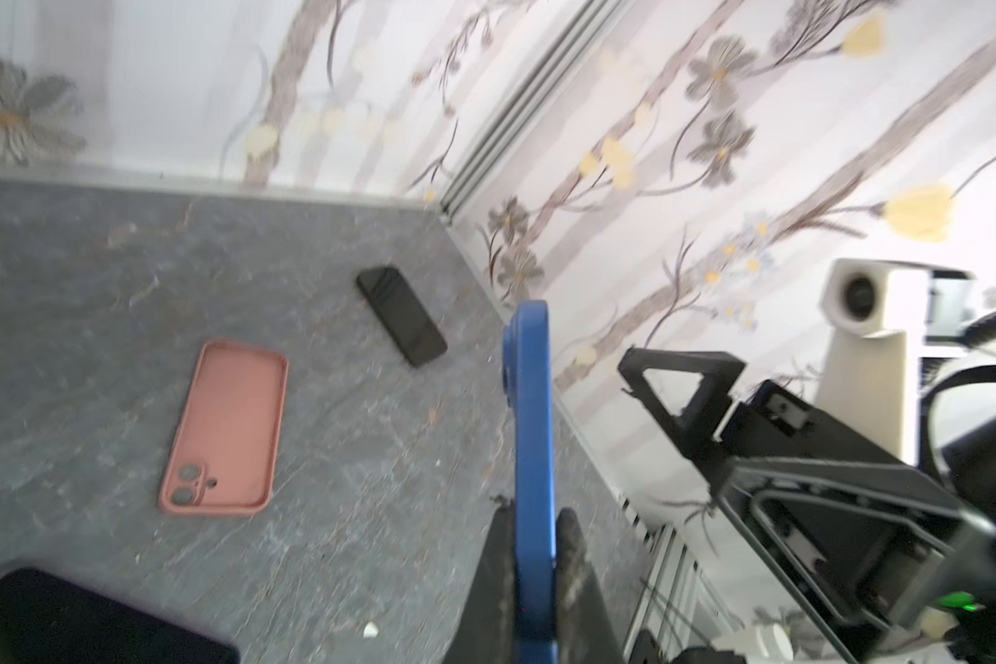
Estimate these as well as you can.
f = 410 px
Operator: How long is it, the pale phone case? (in millimeters)
Robot: 150
